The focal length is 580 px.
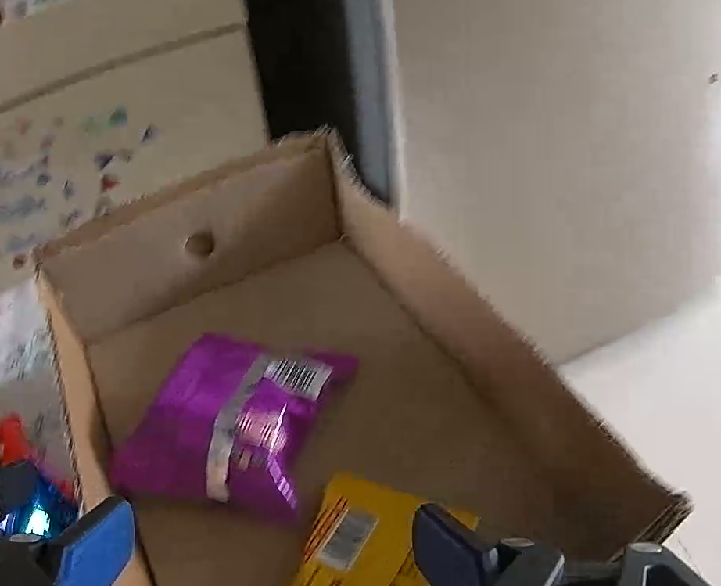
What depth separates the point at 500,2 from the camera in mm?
341

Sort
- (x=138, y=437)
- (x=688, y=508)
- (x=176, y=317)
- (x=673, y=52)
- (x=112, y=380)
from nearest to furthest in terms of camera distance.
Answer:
(x=688, y=508) → (x=138, y=437) → (x=112, y=380) → (x=176, y=317) → (x=673, y=52)

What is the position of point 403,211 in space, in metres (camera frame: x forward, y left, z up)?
(0.427, -0.033, 0.060)

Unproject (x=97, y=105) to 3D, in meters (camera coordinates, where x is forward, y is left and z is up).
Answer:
(0.370, 0.180, 0.140)

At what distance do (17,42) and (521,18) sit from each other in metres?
0.333

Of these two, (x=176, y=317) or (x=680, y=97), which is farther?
(x=680, y=97)

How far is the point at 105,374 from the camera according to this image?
321 mm

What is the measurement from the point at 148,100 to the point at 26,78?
91mm

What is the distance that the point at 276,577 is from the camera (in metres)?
0.232

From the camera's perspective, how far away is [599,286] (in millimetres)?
586

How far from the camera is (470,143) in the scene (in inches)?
16.03

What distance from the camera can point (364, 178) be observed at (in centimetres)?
46.9

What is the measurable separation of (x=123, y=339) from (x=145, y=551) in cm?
14.5

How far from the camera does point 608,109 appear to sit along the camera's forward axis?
1.424ft

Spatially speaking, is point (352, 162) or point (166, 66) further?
point (352, 162)

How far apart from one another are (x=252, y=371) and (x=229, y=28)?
256 millimetres

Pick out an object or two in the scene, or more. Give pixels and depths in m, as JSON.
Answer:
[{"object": "cardboard box", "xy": [455, 343], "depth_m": 0.300}, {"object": "purple packet", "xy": [240, 425], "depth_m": 0.240}]

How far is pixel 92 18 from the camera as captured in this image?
0.332m
